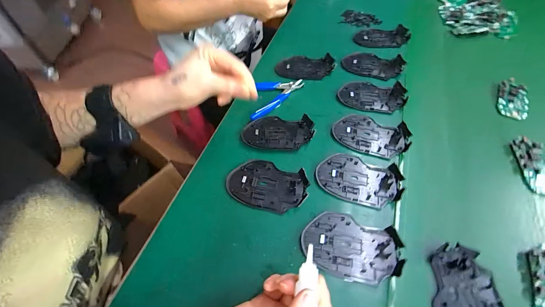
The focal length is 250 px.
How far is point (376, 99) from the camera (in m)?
0.439
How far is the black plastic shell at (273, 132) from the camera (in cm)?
40.7
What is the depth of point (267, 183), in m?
0.347
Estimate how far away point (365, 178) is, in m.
0.345
